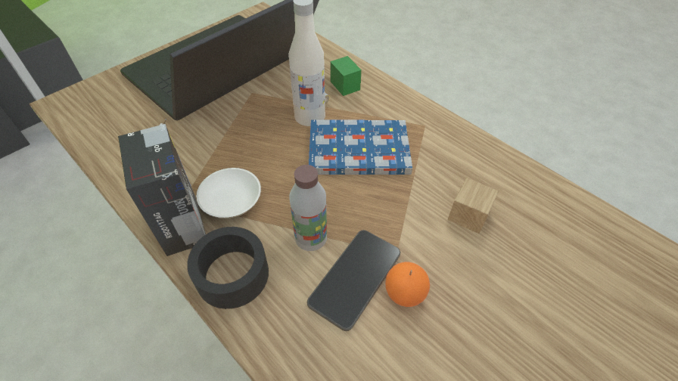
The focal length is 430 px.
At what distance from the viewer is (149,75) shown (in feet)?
2.92

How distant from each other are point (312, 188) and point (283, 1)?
0.38 metres

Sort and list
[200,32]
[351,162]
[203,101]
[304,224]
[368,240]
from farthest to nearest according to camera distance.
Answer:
1. [200,32]
2. [203,101]
3. [351,162]
4. [368,240]
5. [304,224]

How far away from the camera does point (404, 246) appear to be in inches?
25.51

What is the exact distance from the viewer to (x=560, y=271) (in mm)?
624

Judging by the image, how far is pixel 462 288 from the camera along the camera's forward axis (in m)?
0.61

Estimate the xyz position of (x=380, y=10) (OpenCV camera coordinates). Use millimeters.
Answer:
(247, -1077, 2551)

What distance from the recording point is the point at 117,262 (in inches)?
58.06

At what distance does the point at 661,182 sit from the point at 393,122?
4.997ft

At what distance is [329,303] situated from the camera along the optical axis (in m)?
0.58

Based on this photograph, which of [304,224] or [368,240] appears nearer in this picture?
[304,224]

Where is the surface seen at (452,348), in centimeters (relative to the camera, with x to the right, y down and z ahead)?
(14.7, 20.5, 55.3)

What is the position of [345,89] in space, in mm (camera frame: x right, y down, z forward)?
(13, -204, 861)

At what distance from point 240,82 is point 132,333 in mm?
913

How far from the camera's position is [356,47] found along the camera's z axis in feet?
7.58

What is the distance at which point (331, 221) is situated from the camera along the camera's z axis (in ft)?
2.21

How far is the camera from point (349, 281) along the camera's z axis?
60.1 cm

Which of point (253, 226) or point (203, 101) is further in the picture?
point (203, 101)

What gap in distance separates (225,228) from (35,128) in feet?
5.83

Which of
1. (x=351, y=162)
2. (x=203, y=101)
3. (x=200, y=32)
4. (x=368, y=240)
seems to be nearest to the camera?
(x=368, y=240)

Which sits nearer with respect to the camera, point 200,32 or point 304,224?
point 304,224

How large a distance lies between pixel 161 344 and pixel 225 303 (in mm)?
888

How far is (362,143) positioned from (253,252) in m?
0.28
